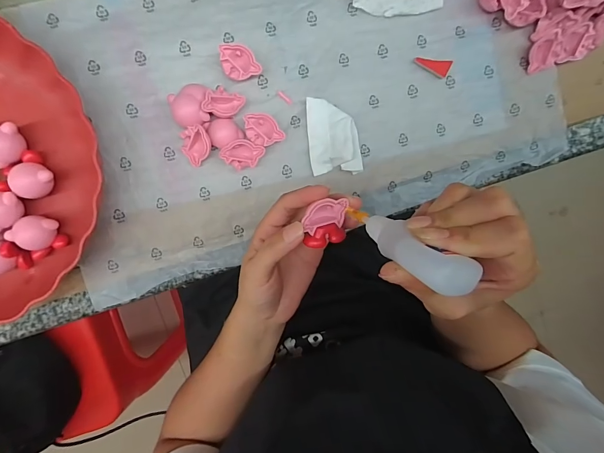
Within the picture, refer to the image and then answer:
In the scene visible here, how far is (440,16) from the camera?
31.5 cm

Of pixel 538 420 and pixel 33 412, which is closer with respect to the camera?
pixel 538 420

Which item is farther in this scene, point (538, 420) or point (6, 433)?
point (6, 433)

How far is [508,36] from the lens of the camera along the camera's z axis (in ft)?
1.056

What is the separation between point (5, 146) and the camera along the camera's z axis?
10.59 inches

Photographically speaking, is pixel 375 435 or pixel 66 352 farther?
pixel 66 352

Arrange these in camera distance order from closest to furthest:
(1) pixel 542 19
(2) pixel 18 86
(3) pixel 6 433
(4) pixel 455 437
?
(4) pixel 455 437 → (2) pixel 18 86 → (1) pixel 542 19 → (3) pixel 6 433

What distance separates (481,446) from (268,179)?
25.8cm

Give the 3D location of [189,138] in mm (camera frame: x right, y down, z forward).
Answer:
(-96, -75, 290)

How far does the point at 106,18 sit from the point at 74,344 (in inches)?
20.05

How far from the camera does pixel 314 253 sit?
29.8 centimetres

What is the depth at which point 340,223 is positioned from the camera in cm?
24.2

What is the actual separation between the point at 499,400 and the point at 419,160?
210 mm

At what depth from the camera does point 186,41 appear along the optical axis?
29.4 cm

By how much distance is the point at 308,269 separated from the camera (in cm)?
29.5

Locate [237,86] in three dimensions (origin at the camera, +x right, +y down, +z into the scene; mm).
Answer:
(-57, -126, 302)

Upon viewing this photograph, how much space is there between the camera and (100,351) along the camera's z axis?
0.587m

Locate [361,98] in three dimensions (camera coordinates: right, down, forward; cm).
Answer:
(5.5, -11.9, 31.5)

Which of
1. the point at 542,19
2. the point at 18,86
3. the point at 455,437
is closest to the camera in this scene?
the point at 455,437

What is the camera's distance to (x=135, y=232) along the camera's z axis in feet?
0.990

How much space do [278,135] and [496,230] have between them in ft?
0.659

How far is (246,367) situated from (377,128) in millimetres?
252

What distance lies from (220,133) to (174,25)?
10.2 cm
